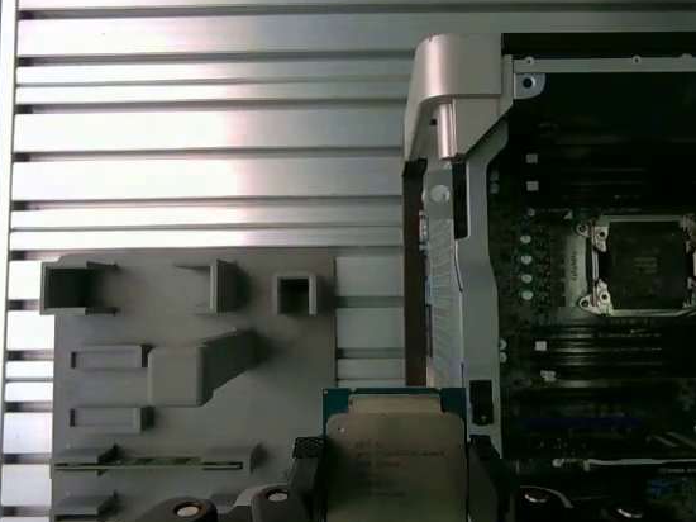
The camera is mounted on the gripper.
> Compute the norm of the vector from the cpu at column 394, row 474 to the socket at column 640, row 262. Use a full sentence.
In the real scene, the cpu at column 394, row 474 and the socket at column 640, row 262 are separated by 30.0 centimeters, point to point.
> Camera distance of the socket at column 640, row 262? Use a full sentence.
The socket at column 640, row 262 is at a depth of 36.2 centimeters.
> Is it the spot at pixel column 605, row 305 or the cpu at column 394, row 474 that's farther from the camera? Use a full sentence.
In this photo, of the spot at pixel column 605, row 305 and the cpu at column 394, row 474, the more distant one is the spot at pixel column 605, row 305.
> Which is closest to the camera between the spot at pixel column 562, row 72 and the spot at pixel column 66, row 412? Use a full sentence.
When the spot at pixel column 562, row 72 and the spot at pixel column 66, row 412 are compared by distance to the camera, the closer is the spot at pixel column 562, row 72.
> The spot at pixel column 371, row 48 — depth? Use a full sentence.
The depth of the spot at pixel column 371, row 48 is 40.7 centimeters.
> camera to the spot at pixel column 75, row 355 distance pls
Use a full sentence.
By my estimate, the spot at pixel column 75, row 355 is 38.4 centimeters from the camera.
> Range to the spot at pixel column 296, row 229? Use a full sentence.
The depth of the spot at pixel column 296, row 229 is 39.9 centimeters.
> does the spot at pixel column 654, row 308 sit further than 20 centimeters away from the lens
Yes
